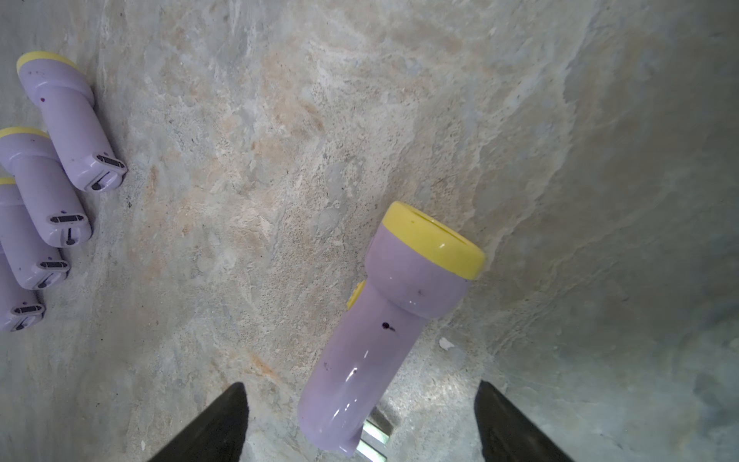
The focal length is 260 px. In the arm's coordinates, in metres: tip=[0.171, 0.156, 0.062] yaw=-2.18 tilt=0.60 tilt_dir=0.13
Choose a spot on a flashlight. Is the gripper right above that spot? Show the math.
Flashlight: pixel (383, 327)
Spot straight below the gripper: (378, 368)
Offset right in the image ≈ 0.002 m
Offset up in the image ≈ 0.018 m
Image right, in the arm's axes = (cos(yaw), sin(yaw)) = (cos(-2.18), sin(-2.18)) = (-0.572, -0.820)
Image up, in the arm's axes = (-sin(yaw), cos(yaw)) = (0.820, -0.572)
Move = offset right × image right + offset up × image up = 0.002 × (-0.572, -0.820) + 0.018 × (0.820, -0.572) = (0.014, -0.012) m
Target = tip + move = (0.171, 0.156) + (0.014, -0.012) = (0.185, 0.144) m
Distance to move = √(0.014² + (-0.012)²) = 0.018 m
Lined up (within 0.02 m)? 0.018 < 0.02, so yes
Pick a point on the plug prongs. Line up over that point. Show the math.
Plug prongs: pixel (377, 434)
Spot straight below the gripper: (378, 368)
Offset right in the image ≈ -0.013 m
Offset up in the image ≈ -0.054 m
Image right, in the arm's axes = (cos(yaw), sin(yaw)) = (cos(-2.18), sin(-2.18)) = (-0.572, -0.820)
Image up, in the arm's axes = (-sin(yaw), cos(yaw)) = (0.820, -0.572)
Move = offset right × image right + offset up × image up = -0.013 × (-0.572, -0.820) + (-0.054) × (0.820, -0.572) = (-0.037, 0.042) m
Target = tip + move = (0.171, 0.156) + (-0.037, 0.042) = (0.134, 0.198) m
Distance to move = √((-0.037)² + 0.042²) = 0.056 m
Lined up to begin with (within 0.02 m)? 0.056 ≥ 0.02, so no
